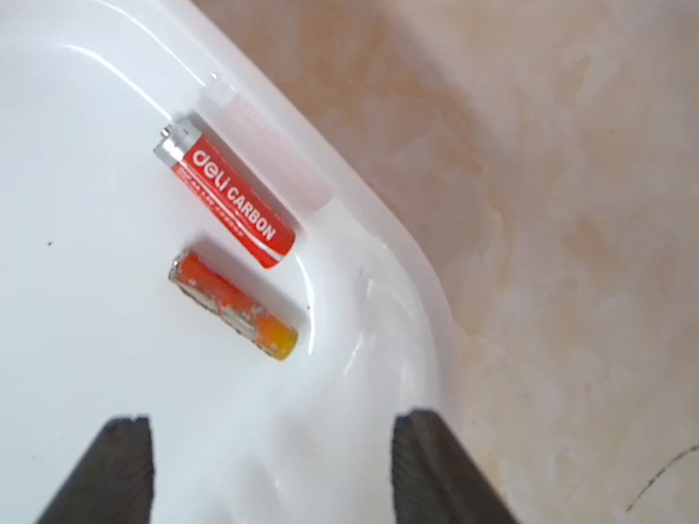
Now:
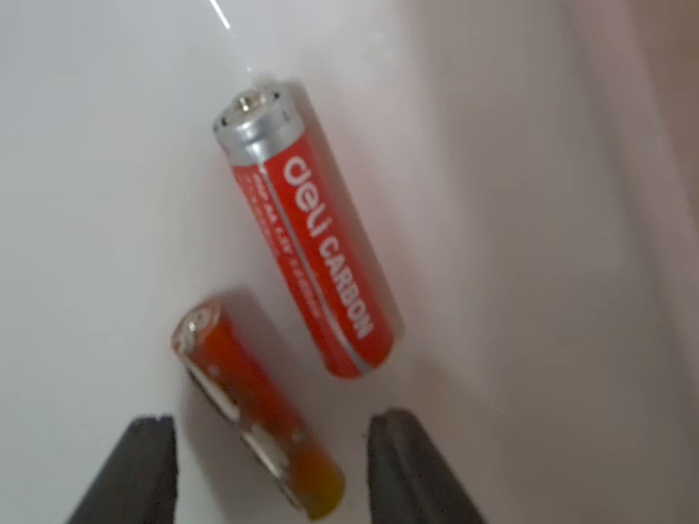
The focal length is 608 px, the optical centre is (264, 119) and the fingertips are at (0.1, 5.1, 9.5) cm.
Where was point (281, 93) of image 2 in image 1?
[183, 120]
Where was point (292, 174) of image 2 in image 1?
[198, 160]
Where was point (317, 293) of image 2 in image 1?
[236, 221]
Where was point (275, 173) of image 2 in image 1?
[190, 163]
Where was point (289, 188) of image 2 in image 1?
[200, 168]
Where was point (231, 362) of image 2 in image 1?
[201, 276]
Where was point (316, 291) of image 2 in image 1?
[235, 221]
